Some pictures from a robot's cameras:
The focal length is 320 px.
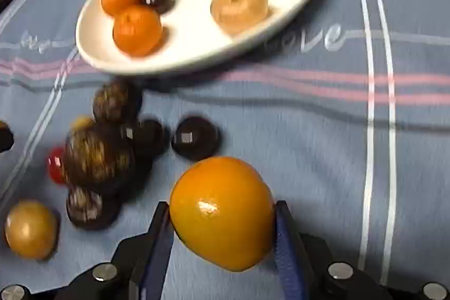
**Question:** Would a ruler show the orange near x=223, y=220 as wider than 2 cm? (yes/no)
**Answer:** Yes.

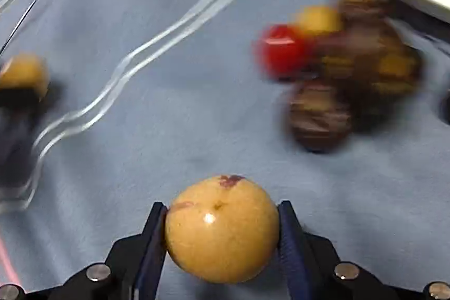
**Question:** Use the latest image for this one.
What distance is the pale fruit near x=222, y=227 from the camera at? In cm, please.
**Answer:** 10.0 cm.

